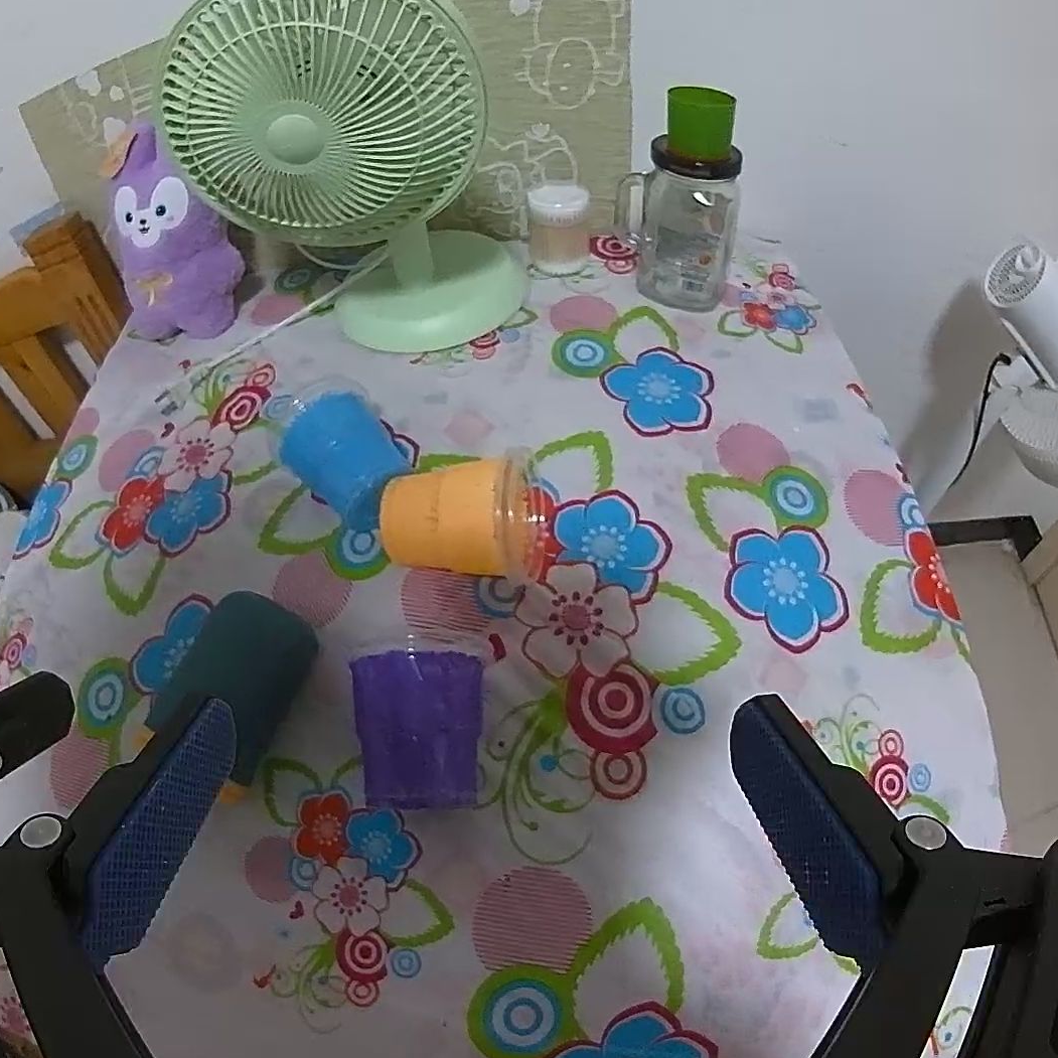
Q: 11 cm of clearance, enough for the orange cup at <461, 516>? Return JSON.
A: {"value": true}
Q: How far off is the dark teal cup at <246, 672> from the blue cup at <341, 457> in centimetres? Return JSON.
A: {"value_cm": 13.9}
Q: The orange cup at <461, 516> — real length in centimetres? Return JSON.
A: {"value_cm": 10.5}
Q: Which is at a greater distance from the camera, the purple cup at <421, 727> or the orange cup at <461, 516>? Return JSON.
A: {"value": "orange cup"}
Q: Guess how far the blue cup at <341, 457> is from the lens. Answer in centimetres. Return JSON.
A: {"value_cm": 36.5}
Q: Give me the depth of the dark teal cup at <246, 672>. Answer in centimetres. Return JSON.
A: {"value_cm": 30.0}
